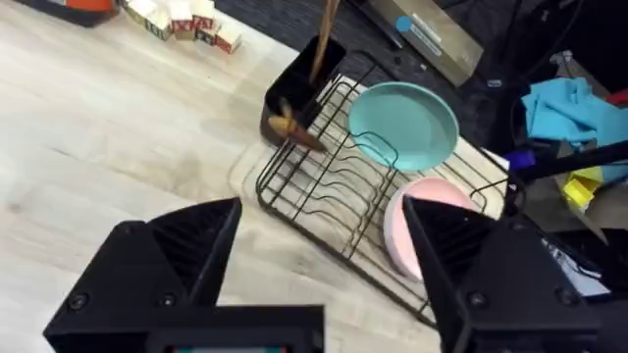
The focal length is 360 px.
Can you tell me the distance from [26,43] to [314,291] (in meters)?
0.542

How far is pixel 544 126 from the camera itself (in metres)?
1.674

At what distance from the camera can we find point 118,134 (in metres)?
0.509

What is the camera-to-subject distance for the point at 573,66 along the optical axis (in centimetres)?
194.9

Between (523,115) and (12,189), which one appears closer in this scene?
(12,189)

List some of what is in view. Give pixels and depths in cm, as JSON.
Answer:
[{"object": "teal plate", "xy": [404, 123], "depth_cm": 58.1}]

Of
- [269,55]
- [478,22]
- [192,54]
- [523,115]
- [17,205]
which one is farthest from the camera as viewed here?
[478,22]

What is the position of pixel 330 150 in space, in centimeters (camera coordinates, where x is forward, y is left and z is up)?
(61.4, -2.0, 3.6)

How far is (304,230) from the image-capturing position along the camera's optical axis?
0.558 metres

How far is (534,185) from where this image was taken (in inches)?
64.15

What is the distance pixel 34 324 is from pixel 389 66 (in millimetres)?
1710

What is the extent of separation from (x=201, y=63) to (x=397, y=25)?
1.500 m

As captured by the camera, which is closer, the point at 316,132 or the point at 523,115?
the point at 316,132

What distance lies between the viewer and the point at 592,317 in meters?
0.112

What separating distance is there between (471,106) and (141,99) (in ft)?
5.919

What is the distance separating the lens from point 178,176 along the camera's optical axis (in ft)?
1.715

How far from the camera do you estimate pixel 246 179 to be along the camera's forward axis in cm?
55.7

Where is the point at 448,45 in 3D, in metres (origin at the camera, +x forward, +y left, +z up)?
(1.844, -0.670, 0.647)
